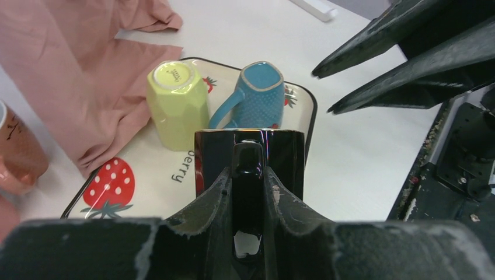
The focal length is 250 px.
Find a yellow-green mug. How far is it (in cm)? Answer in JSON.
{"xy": [177, 91], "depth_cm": 28.7}
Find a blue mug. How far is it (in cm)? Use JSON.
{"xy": [255, 102], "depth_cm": 31.9}
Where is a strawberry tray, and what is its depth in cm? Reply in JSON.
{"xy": [139, 186], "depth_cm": 33.6}
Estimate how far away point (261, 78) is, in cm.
31.8
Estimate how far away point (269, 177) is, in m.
0.121
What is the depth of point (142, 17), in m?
0.503
